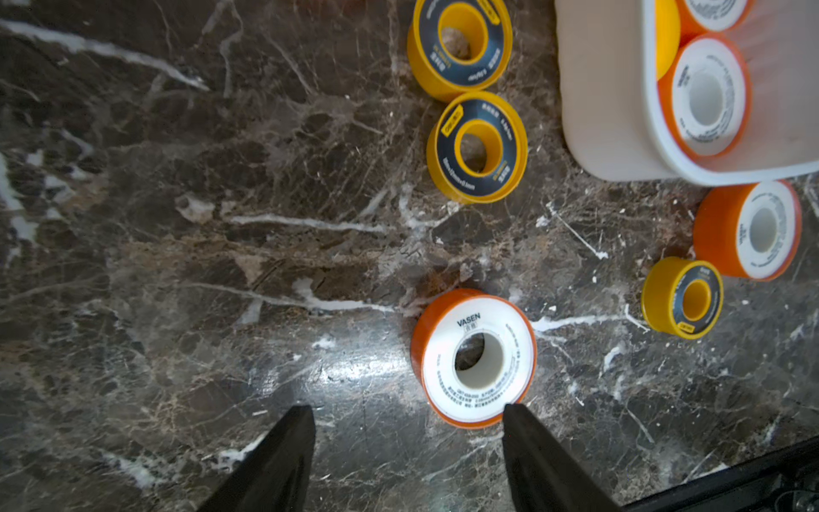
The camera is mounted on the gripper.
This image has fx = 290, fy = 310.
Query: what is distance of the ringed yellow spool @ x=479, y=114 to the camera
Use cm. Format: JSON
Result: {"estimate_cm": 15.8}
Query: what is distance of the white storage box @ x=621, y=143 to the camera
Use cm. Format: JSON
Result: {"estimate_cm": 14.8}
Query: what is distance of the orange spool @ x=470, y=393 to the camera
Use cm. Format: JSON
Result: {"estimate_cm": 16.3}
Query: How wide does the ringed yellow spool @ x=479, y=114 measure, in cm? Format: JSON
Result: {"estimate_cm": 5.9}
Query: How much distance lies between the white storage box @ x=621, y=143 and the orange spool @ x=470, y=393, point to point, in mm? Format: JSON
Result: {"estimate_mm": 149}
